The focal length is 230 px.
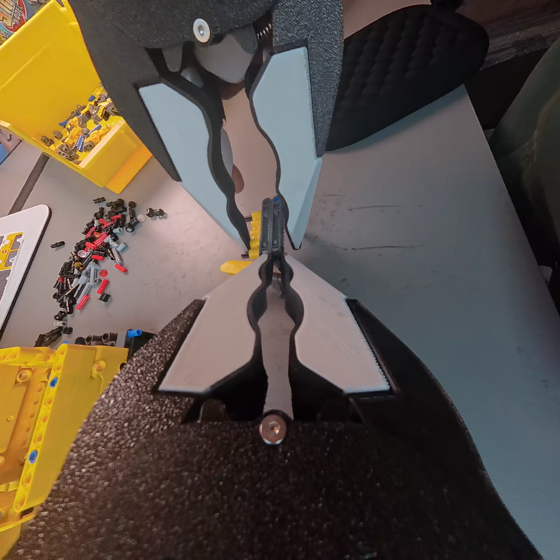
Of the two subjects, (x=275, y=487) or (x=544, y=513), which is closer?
(x=275, y=487)

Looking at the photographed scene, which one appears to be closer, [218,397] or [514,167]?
[218,397]

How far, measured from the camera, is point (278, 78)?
9.4 centimetres

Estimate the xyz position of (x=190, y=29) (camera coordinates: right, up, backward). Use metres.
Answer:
(-0.031, 0.087, -0.082)

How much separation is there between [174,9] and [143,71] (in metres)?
0.025

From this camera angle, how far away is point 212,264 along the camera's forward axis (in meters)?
0.216

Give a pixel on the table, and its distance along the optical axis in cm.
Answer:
(409, 242), 17.1 cm

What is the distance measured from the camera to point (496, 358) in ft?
0.435

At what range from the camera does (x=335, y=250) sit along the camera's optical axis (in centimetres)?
18.6

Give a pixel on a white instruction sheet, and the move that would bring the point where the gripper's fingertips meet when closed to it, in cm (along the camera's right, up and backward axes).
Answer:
(18, 257), offset (-33.8, 1.4, -15.1)

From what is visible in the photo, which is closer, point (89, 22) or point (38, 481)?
point (89, 22)

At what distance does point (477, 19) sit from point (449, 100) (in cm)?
174.0

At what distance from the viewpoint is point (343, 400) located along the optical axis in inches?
2.45

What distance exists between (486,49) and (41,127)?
0.610 meters

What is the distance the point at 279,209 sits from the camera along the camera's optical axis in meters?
0.170

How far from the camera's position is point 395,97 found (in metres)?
0.204

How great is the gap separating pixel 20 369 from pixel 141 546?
0.193 m

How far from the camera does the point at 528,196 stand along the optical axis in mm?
157

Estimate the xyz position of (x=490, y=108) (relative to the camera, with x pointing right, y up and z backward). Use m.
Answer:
(0.241, 0.197, -0.269)
